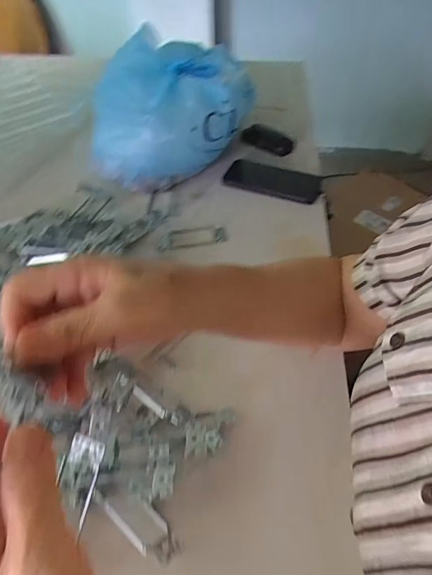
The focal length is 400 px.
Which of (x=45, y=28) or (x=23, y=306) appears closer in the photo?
(x=23, y=306)

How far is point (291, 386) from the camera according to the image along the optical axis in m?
0.496

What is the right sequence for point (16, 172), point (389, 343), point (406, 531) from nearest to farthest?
point (406, 531) → point (389, 343) → point (16, 172)

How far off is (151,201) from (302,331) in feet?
1.243

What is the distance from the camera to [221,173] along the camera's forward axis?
0.716 m

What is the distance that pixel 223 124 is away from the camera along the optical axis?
645 mm

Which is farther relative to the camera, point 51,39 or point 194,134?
point 51,39

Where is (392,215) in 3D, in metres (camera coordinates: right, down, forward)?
(0.545, -0.222, 1.245)

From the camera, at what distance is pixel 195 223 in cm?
64.1

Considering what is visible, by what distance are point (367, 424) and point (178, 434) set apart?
181 millimetres

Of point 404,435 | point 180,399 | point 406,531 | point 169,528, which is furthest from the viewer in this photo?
point 180,399

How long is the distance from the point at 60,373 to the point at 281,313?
203 millimetres

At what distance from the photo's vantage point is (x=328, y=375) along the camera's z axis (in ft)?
1.630

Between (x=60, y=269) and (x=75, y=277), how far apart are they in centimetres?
1.2

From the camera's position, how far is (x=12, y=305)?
0.853 ft

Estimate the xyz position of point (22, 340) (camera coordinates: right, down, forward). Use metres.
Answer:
(-0.119, 0.033, 0.249)

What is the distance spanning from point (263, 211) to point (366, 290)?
314mm

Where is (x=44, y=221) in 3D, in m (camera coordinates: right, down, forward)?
(-0.270, -0.105, 0.636)

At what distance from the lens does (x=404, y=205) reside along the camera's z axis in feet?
4.134

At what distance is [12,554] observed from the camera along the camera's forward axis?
0.563ft

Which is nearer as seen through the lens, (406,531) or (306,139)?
(406,531)

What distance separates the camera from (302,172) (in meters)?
0.735

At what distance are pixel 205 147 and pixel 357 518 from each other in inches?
22.01
